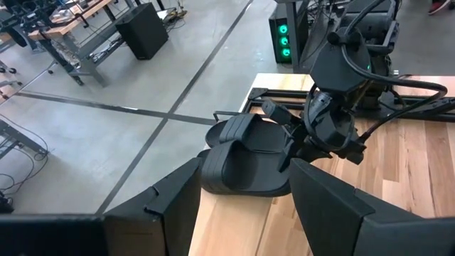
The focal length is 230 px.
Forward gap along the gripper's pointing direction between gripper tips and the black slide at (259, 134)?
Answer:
About 0.389m.
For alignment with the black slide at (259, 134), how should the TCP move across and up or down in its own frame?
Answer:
Right: 0.058m, then down: 0.130m.
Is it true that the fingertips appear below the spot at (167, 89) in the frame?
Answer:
Yes.
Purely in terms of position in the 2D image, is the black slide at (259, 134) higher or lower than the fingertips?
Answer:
Higher.
